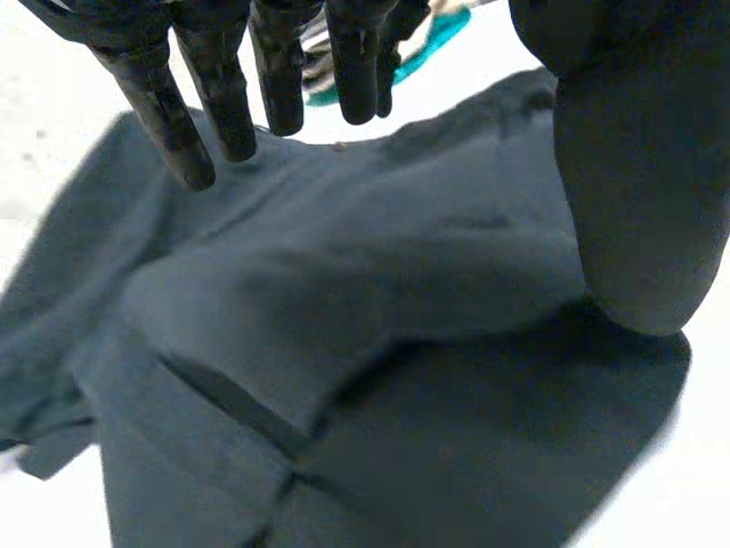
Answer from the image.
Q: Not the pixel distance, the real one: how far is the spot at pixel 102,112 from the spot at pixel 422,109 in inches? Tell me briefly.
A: Best guess: 22.0 inches.
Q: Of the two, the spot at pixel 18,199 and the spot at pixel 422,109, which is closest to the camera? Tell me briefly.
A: The spot at pixel 422,109, I think.
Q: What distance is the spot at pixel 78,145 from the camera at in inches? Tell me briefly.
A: The camera is 27.8 inches from the spot at pixel 78,145.
